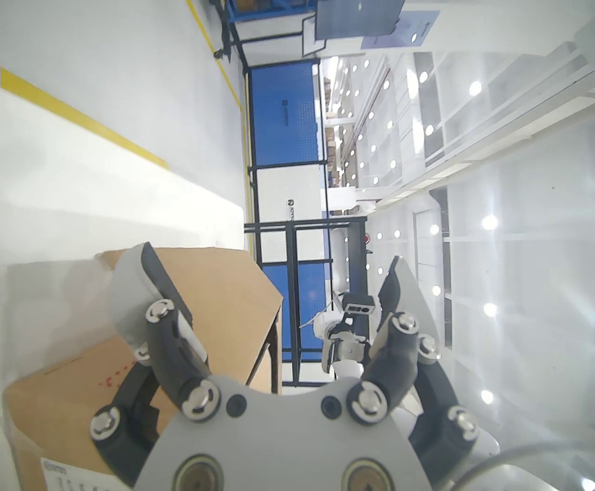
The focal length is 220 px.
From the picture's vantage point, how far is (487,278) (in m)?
3.694

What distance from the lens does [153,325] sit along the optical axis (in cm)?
7.6

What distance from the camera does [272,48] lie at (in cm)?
285.5

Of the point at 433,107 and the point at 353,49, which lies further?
the point at 433,107

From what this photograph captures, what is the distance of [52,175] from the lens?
0.556 ft

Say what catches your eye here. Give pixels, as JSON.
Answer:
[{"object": "box", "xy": [69, 385]}]

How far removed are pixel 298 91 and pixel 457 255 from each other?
13.416 ft

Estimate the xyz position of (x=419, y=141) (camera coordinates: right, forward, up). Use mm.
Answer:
(2628, 4226, 2100)

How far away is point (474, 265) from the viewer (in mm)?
3899

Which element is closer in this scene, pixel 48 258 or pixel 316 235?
pixel 48 258

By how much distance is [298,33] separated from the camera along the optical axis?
2.575 meters

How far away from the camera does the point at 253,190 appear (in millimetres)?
3201

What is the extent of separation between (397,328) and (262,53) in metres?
3.974

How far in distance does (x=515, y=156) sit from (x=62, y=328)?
16.282ft

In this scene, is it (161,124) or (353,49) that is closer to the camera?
(161,124)

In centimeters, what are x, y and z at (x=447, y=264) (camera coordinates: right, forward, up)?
(334.1, 444.0, -30.7)

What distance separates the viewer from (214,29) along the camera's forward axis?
7.030 feet

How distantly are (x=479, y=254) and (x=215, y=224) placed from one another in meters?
4.892
